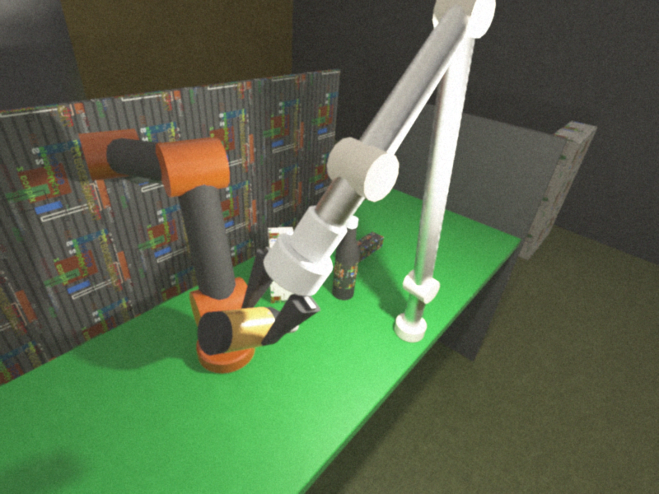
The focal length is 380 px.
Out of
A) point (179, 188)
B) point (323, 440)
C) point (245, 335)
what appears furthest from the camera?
point (323, 440)

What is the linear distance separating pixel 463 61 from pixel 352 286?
23.63 inches

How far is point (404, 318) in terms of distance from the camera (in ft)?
2.968

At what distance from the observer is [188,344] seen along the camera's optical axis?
2.814ft

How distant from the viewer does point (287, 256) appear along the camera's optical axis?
1.459ft

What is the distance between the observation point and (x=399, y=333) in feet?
2.987

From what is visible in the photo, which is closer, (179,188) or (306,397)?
(179,188)

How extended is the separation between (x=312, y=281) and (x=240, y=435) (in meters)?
0.407

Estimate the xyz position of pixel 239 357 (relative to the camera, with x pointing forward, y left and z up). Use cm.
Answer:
(79.5, 18.7, -22.9)

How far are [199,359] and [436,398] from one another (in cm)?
107.2

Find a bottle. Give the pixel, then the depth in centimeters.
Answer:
(235, 329), 47.3 centimeters

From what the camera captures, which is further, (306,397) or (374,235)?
(374,235)

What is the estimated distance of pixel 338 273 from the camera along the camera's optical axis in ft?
3.198

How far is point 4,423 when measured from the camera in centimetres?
68.2

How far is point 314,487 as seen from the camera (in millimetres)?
1227

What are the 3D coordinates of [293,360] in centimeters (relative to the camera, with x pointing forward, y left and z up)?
(84.3, 7.9, -24.8)

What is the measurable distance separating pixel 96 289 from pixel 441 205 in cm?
104.9

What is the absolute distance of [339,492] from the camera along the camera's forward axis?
4.003ft
